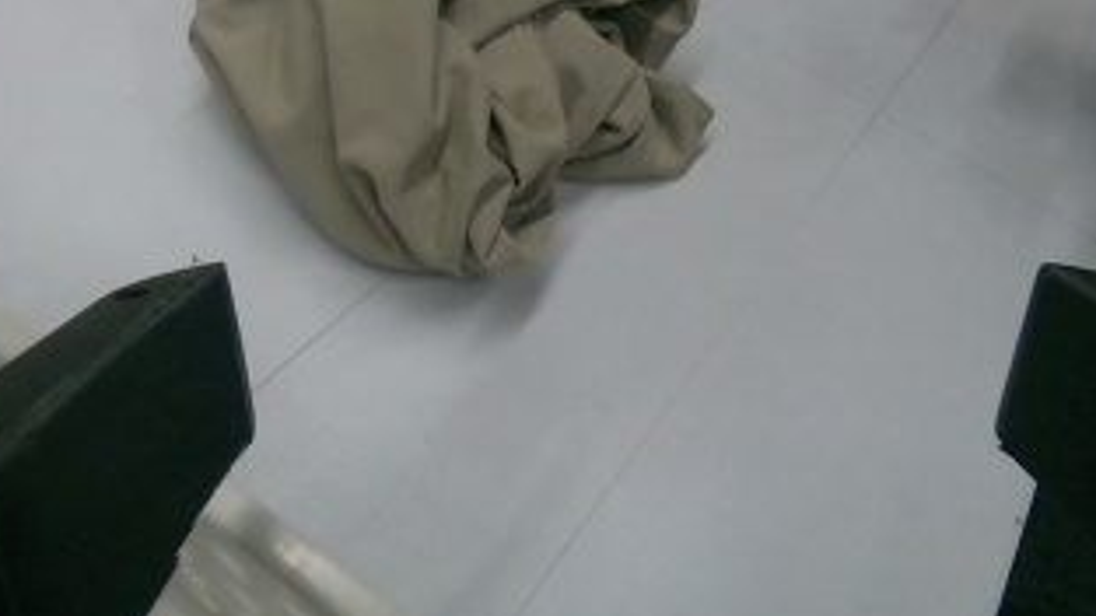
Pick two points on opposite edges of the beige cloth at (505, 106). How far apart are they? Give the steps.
Real span ≈ 16.1 cm
Opposite edges: (236, 106), (709, 106)
Span in the image = 709 − 236 = 473 px
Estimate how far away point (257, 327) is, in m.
0.216
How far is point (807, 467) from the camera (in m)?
0.228
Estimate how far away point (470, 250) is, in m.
0.216
